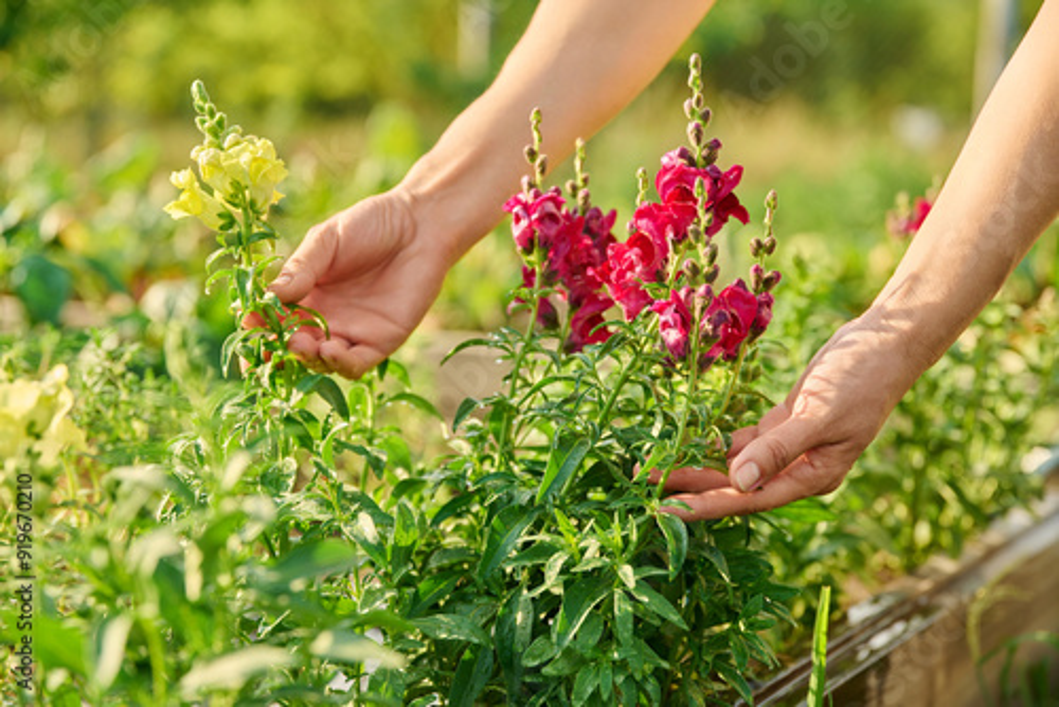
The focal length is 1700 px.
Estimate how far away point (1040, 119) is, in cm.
118.7
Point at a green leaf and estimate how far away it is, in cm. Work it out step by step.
Location: (234, 669)
Endpoints: (181, 684), (289, 653)
Size in the image = sqrt((289 - 181)^2 + (684 - 653)^2) = 112 px
Real size ≈ 5.6 cm
Depth = focal length * real size / size in the image = 1700 * 5.6 / 112 = 85.0 cm
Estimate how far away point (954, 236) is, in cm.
120.3
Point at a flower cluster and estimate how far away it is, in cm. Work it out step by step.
Location: (647, 252)
Endpoints: (513, 227), (778, 276)
Size in the image = sqrt((778 - 513)^2 + (276 - 227)^2) = 269 px
Real size ≈ 18.2 cm
Depth = focal length * real size / size in the image = 1700 * 18.2 / 269 = 115.0 cm
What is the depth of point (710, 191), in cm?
113.3
